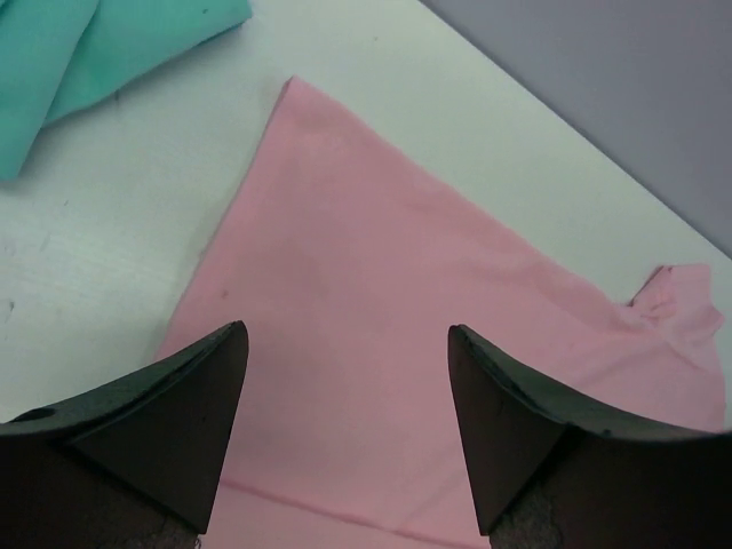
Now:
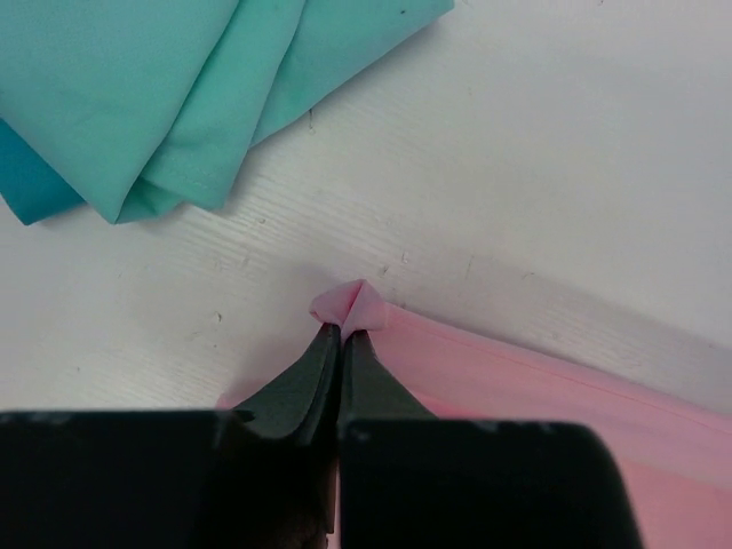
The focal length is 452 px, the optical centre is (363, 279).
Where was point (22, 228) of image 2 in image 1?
out of view
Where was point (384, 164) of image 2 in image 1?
[197, 153]
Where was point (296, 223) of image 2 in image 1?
[105, 206]
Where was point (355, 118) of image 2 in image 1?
[165, 108]
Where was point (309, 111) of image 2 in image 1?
[116, 97]
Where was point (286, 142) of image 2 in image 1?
[91, 125]
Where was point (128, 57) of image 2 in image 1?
out of view
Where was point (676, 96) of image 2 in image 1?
[439, 116]
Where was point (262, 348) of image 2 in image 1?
[67, 336]
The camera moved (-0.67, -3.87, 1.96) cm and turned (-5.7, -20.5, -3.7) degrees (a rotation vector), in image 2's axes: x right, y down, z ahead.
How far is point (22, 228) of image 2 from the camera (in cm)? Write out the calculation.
Match in image 1: out of view, so can't triangulate
Depth by eye ≈ 21.9 cm
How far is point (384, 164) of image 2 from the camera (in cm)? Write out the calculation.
Match in image 1: (197, 153)
Lens distortion: small
Corrected for the turn = (197, 153) rotated by (5.7, 20.5, 3.7) degrees = (373, 107)
Disparity in y = 107 − 164 = -57 px
Pixels from centre = 107 − 279 = -172 px
Depth = (focal length × move down − pixels from centre × move ahead) ÷ disparity = (452 × (-3.87) − (-172) × 1.96) ÷ (-57) = (-1749.24 − (-337.12)) ÷ (-57) = -1412.12 ÷ (-57) = 24.8 cm
